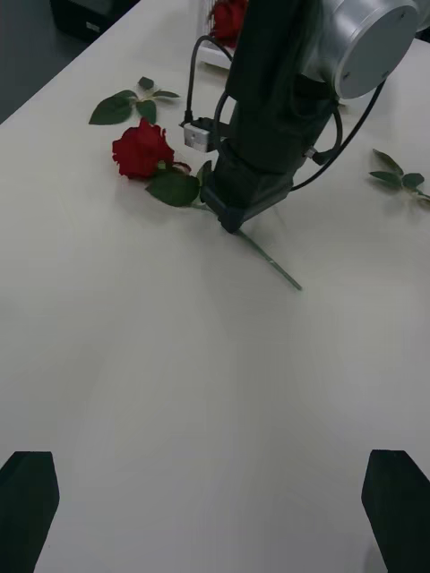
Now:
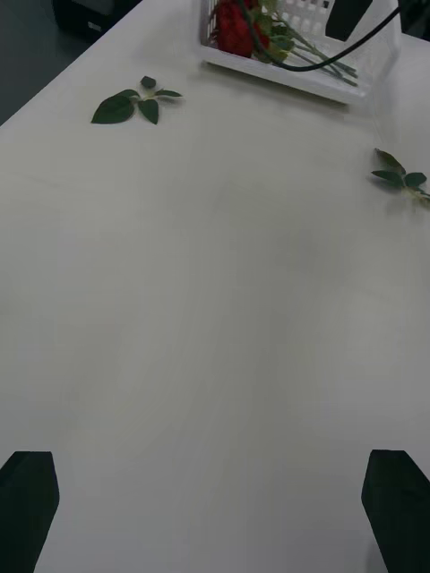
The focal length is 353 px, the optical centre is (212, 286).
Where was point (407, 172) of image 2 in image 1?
[404, 173]
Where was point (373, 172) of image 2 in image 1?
[370, 173]
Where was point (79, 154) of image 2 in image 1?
[76, 155]
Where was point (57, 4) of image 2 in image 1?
[55, 4]
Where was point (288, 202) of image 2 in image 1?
[286, 203]
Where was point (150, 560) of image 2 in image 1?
[148, 563]
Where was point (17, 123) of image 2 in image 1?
[14, 123]
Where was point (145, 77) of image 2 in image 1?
[143, 78]
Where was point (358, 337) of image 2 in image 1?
[356, 339]
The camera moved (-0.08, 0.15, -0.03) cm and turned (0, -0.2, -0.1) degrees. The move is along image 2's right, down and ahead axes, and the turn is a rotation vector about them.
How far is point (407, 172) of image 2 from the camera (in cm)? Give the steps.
In image 1: (404, 173)
Lens distortion: small
Corrected for the turn = (404, 173) rotated by (0, 0.2, 0.1) degrees = (406, 173)
Disparity in x = 406 − 407 = -1 px, too small to triangulate
Depth by eye ≈ 60.0 cm
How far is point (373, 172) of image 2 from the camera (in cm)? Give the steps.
In image 1: (370, 173)
Lens distortion: small
Corrected for the turn = (370, 173) rotated by (0, 0.2, 0.1) degrees = (372, 173)
Disparity in x = 372 − 373 = -1 px, too small to triangulate
Depth by eye ≈ 57.2 cm
